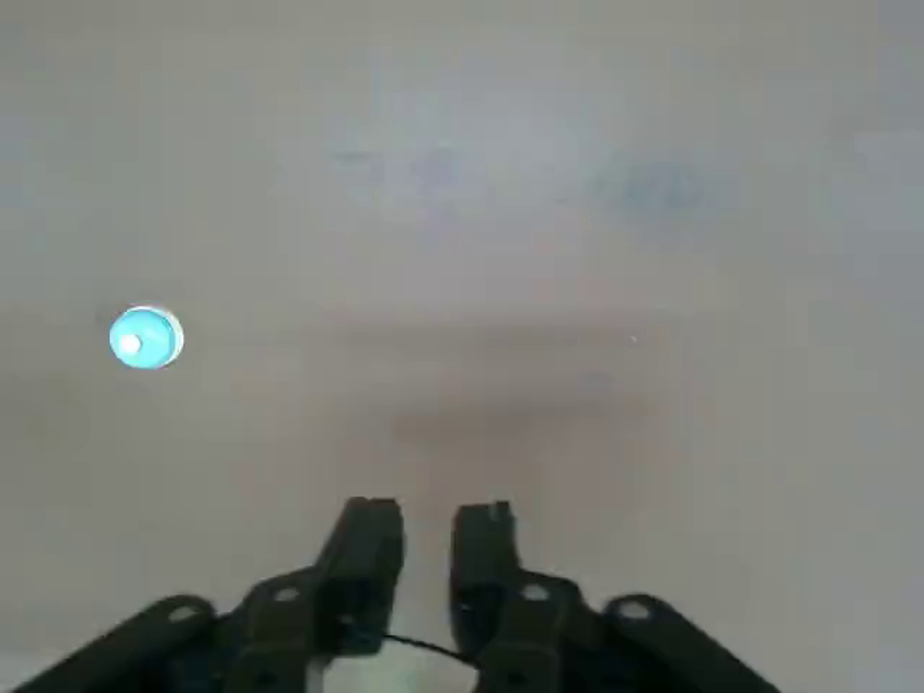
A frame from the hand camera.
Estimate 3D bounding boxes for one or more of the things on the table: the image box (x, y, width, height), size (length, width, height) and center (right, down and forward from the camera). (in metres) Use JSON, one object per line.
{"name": "light blue bottle cap", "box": [110, 306, 73, 64], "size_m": [0.059, 0.055, 0.038], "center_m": [-0.312, -0.009, 0.550]}

